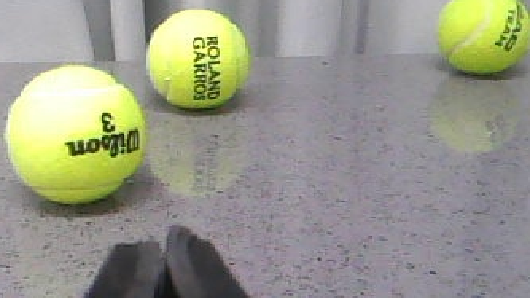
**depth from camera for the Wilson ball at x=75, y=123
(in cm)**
about 36.2cm

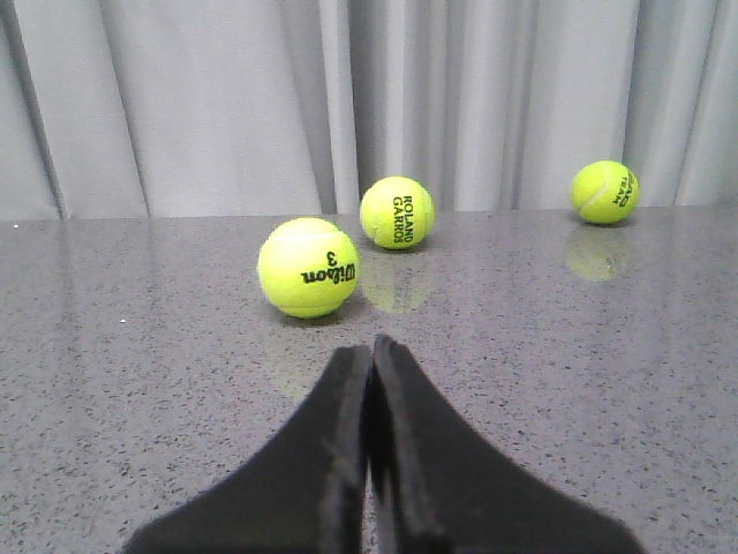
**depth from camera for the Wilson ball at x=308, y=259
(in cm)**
about 36.2cm

